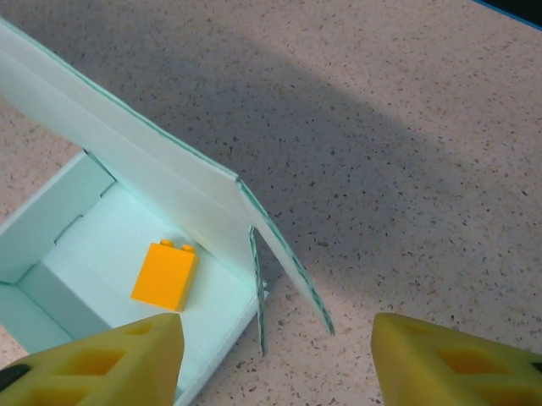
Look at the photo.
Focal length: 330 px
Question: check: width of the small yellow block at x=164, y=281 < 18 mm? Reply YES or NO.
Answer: NO

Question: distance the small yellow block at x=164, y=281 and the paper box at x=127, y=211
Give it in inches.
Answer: 2.7 in

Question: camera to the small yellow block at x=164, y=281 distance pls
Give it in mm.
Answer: 212 mm

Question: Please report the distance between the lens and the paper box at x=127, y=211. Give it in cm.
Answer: 24.7 cm

